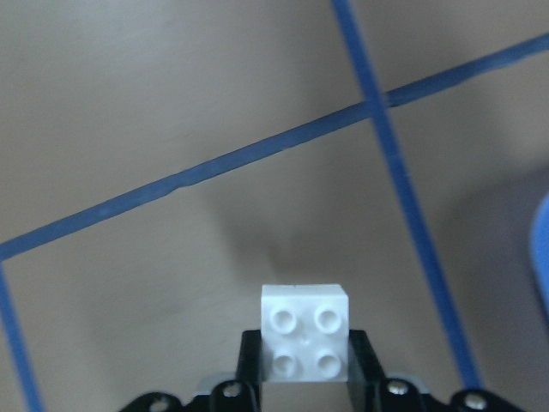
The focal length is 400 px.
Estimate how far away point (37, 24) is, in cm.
24.5
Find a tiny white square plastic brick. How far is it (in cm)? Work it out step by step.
Position in the image: (304, 317)
Edge pixels: (305, 285), (305, 381)
Size in the image = 381 - 285 = 96 px
Physical size: about 3.5 cm
Distance = focal length * physical size / size in the image = 400 * 3.5 / 96 = 14.6 cm
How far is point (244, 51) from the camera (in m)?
0.24
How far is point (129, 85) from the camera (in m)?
0.24
